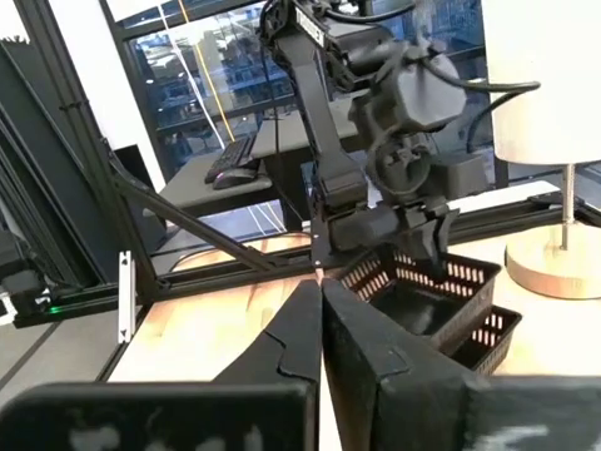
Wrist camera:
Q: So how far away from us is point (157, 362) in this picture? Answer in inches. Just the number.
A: 22.1
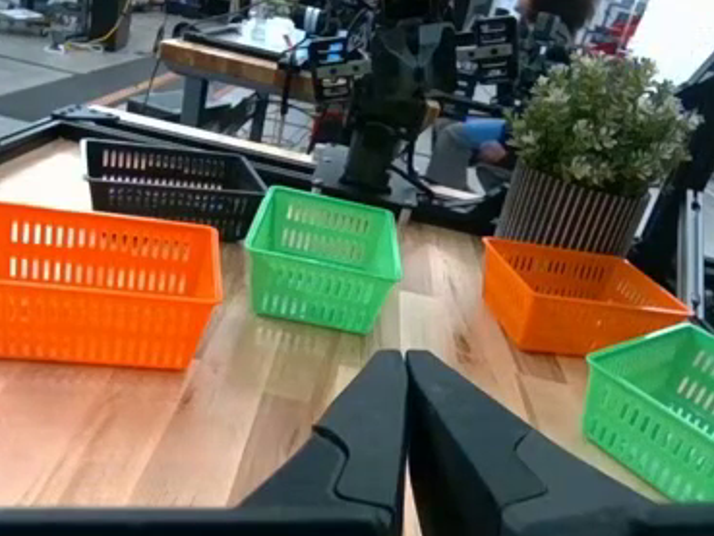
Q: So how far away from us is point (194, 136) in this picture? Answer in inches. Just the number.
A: 32.2
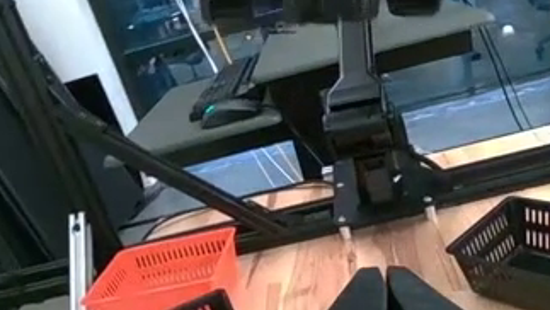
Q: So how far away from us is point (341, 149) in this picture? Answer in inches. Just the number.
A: 26.5
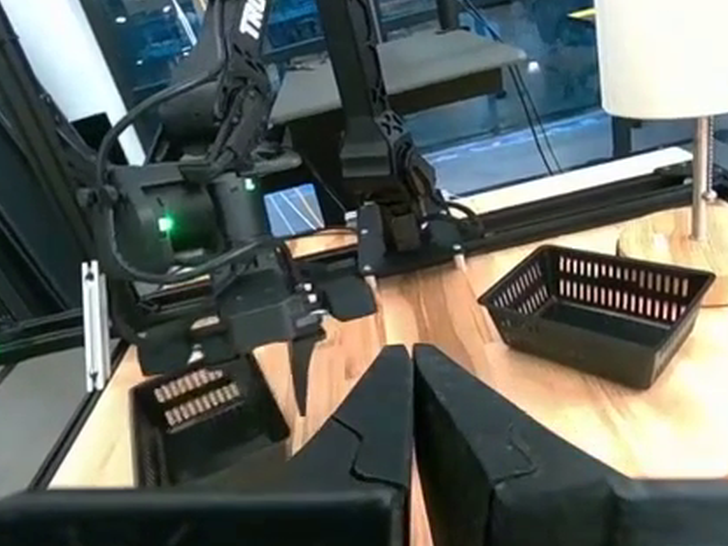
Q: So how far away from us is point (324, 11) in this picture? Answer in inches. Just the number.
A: 21.6
